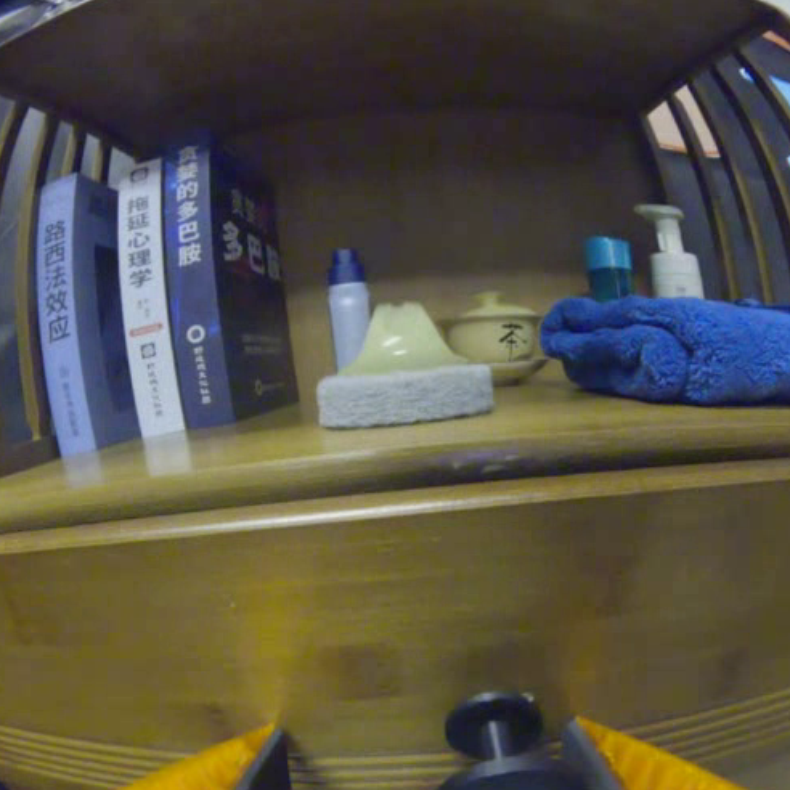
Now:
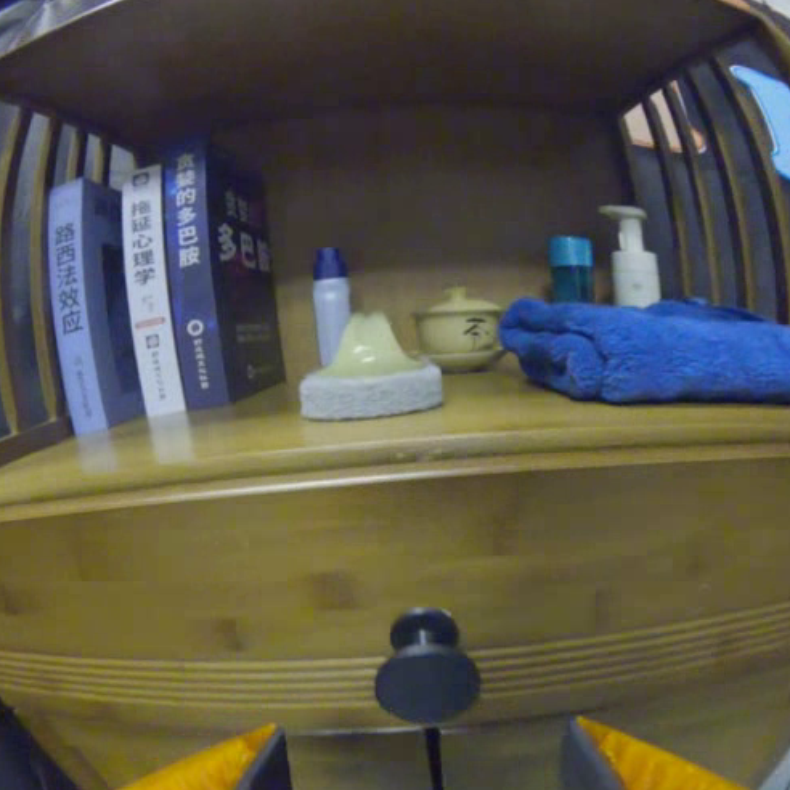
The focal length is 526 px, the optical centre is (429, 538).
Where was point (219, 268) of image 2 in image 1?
[223, 268]
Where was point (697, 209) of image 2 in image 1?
[739, 208]
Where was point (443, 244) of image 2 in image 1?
[468, 251]
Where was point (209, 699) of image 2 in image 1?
hidden
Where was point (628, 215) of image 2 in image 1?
[665, 215]
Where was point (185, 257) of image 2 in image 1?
[185, 256]
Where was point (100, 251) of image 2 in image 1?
[93, 253]
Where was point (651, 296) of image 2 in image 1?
[696, 300]
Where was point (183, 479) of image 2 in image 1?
[161, 501]
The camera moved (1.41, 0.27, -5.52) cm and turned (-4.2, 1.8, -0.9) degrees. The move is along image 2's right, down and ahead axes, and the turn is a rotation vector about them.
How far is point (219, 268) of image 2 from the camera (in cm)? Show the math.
Same point in image 1: (223, 268)
Lens distortion: too large to triangulate
Estimated depth ~ 32.7 cm
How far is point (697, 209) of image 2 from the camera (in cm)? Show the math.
Same point in image 1: (739, 208)
Lens distortion: too large to triangulate
Estimated depth ~ 31.9 cm
